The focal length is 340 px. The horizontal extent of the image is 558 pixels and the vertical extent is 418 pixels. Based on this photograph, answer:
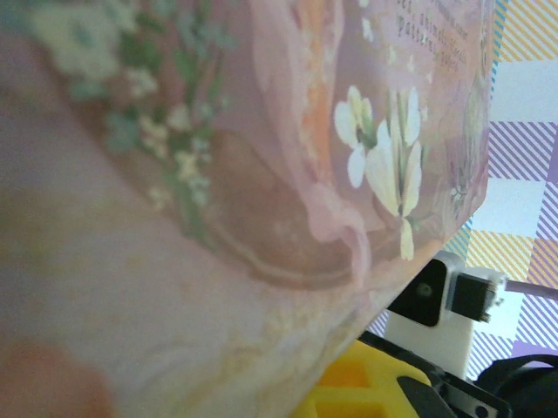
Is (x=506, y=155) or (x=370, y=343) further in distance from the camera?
(x=506, y=155)

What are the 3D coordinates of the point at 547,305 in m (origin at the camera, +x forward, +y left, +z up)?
(0.533, -0.430, -0.150)

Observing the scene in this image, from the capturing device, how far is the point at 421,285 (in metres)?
0.202

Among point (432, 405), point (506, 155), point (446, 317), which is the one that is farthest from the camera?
point (506, 155)

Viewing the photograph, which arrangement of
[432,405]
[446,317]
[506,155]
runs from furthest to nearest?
[506,155]
[446,317]
[432,405]

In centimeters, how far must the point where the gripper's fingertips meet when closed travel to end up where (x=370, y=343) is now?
13.8

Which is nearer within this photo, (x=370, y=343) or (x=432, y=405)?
(x=432, y=405)

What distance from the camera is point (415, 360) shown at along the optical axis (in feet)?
0.627

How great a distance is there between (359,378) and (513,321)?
0.639m

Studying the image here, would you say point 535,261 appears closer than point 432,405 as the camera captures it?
No

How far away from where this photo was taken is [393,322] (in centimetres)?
21.8

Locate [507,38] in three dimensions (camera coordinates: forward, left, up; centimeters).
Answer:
(51.3, -35.4, 26.0)

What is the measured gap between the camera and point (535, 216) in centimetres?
52.7

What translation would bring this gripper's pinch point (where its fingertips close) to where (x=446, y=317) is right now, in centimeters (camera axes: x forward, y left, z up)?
(10.6, -10.0, -2.8)

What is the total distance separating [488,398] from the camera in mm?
179

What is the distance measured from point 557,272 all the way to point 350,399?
636 mm

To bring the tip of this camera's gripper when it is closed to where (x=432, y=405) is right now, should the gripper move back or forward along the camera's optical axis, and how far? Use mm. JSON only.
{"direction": "back", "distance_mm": 38}

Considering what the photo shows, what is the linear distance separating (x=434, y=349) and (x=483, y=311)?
3.7 cm

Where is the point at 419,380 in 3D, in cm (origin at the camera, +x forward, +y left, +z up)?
(6.0, -2.6, -3.0)

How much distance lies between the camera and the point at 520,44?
0.507 meters

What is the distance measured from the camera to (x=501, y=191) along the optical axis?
543 mm

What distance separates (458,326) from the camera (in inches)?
7.76

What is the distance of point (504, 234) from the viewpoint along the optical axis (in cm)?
54.9

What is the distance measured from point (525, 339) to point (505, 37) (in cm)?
48.0

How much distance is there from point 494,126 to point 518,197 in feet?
0.385

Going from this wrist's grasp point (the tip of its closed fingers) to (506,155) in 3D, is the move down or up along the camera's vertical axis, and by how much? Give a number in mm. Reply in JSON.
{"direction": "up", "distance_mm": 122}
